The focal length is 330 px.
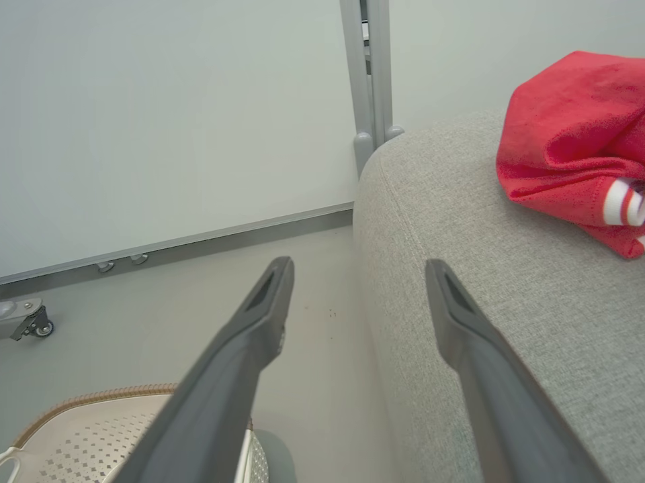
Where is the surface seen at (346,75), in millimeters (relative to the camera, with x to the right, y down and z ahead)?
(44, -303, 595)

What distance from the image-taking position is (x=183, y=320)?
26.95 inches

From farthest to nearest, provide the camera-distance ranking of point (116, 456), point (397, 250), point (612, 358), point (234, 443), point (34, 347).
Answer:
point (34, 347)
point (116, 456)
point (397, 250)
point (612, 358)
point (234, 443)

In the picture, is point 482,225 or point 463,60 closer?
point 482,225

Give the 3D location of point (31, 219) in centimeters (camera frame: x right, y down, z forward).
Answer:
(-60.2, -4.7, 70.2)

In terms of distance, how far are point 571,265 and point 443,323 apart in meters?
0.151

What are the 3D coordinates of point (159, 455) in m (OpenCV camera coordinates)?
(-0.027, 0.035, 0.055)

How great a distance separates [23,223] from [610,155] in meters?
0.953

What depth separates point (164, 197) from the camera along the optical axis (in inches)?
27.78

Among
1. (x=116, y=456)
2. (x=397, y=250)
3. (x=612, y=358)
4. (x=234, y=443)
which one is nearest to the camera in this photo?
(x=234, y=443)

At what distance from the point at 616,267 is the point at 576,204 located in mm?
42

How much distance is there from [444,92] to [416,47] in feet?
0.344

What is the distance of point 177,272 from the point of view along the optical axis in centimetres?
80.6

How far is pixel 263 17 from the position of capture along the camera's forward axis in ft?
1.734

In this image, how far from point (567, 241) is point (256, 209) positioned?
24.91 inches

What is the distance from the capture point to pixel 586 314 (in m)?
0.161

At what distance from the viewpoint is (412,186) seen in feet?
1.005

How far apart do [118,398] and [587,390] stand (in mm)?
473

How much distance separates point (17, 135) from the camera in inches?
23.59

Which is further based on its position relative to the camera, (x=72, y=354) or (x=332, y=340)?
(x=72, y=354)

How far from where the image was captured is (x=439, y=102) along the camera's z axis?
63.7cm

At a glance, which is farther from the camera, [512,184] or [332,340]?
[332,340]

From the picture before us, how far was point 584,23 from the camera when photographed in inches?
22.14
